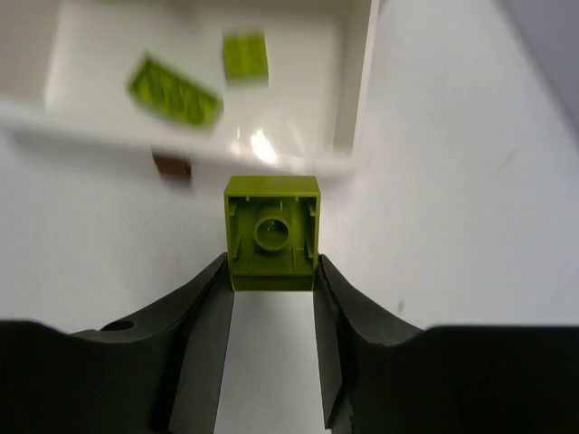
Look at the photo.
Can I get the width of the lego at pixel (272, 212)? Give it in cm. About 3.2 centimeters, judging by the image.
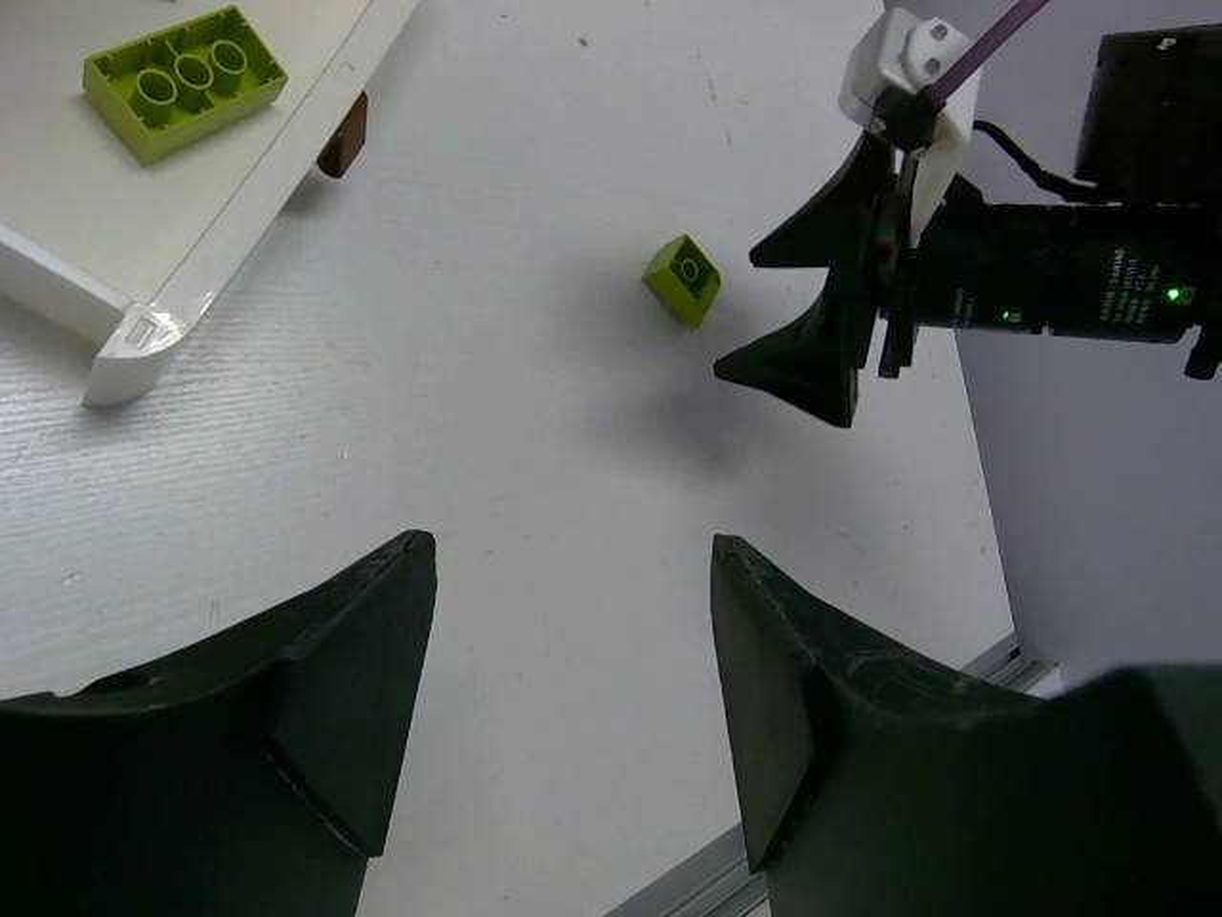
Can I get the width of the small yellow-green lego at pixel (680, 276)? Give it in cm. About 4.5 centimeters, judging by the image.
